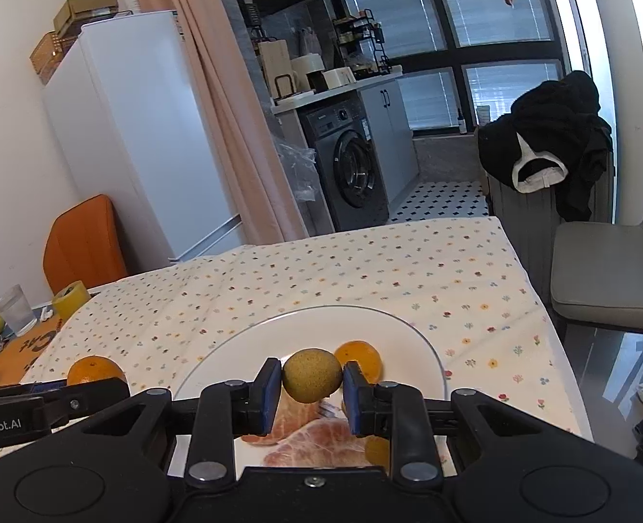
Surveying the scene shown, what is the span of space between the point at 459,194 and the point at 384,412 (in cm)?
251.1

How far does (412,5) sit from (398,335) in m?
2.791

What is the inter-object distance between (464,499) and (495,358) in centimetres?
22.6

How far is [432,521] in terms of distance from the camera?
0.138ft

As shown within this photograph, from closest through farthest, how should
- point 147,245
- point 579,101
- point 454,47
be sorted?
point 579,101, point 147,245, point 454,47

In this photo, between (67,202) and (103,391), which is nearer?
(103,391)

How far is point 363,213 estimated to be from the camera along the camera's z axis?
2022 millimetres

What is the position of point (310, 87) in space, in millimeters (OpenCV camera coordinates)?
(-64, -1039, 1972)

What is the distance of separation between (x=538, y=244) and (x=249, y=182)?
104.1cm

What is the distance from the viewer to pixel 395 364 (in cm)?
25.6

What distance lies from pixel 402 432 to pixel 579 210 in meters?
1.114

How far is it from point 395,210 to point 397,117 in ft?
2.245

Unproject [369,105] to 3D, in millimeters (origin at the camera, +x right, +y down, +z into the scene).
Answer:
(298, -966, 2075)

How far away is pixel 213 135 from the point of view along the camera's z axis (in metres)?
1.198

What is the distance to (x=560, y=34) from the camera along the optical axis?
1.575 meters

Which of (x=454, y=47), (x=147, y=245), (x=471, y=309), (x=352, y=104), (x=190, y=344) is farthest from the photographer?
(x=454, y=47)

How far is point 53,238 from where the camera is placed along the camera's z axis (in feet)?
3.811

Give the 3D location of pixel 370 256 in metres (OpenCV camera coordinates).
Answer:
(0.062, -0.006, 0.453)

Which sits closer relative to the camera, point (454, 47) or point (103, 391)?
point (103, 391)

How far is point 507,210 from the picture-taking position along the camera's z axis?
1.045 meters

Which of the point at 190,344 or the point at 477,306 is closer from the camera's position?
the point at 477,306

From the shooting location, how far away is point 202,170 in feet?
3.902

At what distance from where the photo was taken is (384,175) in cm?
224.3
